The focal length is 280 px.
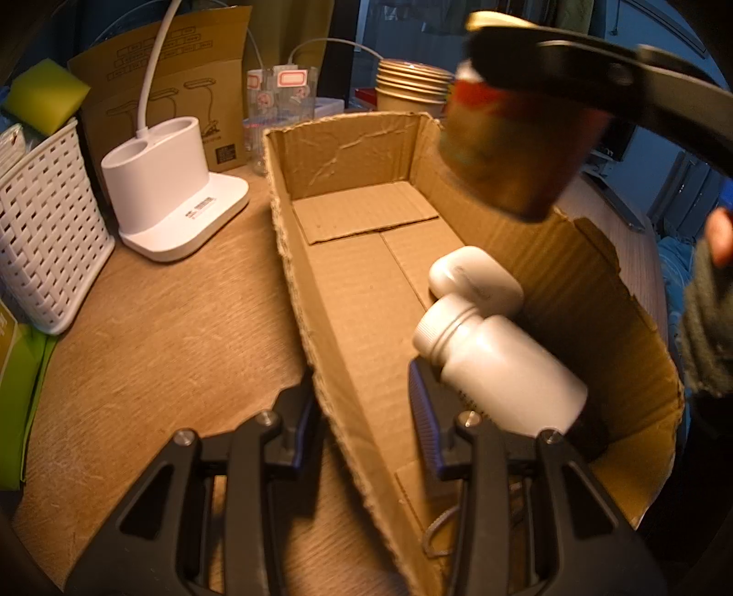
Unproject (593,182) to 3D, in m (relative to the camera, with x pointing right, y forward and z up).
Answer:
(0.446, 0.375, 0.225)

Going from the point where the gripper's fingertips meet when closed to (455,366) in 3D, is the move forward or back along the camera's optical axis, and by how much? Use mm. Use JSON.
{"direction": "back", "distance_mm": 27}

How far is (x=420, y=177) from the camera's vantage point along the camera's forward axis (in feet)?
0.70

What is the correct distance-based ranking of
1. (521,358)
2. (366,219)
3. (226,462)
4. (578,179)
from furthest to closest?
1. (578,179)
2. (366,219)
3. (521,358)
4. (226,462)

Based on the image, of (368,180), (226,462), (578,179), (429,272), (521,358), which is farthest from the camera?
(578,179)

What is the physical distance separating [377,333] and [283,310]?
0.169ft

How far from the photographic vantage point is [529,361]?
0.299ft

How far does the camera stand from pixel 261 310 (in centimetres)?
14.6

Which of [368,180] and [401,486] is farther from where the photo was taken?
[368,180]

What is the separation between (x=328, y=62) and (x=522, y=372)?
1.941ft

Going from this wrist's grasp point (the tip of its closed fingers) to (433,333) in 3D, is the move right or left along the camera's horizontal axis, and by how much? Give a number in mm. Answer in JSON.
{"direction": "right", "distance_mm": 29}

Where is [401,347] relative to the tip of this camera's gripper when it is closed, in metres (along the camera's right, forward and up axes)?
(0.019, 0.008, 0.010)

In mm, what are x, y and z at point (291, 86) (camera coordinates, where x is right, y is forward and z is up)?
(-58, 171, 167)

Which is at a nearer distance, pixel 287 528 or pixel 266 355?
pixel 287 528

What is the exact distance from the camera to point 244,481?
0.172 ft

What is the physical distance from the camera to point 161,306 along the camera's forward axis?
0.14m

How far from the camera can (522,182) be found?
0.235ft

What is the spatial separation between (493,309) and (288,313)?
107 millimetres

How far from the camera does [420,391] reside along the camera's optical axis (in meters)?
0.10

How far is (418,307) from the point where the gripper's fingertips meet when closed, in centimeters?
4.9

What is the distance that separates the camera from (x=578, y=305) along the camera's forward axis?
0.370 feet

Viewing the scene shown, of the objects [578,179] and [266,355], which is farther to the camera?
[578,179]

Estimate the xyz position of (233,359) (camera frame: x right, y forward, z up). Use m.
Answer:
(-0.065, 0.126, -0.030)

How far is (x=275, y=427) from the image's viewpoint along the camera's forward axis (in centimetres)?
7.4

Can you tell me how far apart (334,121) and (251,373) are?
0.558 feet

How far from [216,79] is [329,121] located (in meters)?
0.13

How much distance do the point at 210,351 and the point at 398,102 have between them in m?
0.25
